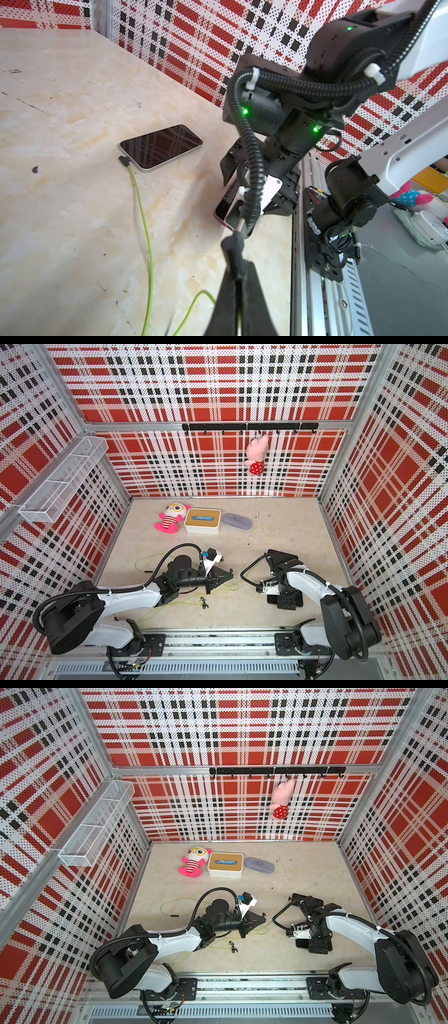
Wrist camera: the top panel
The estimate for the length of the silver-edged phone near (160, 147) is 6 inches.
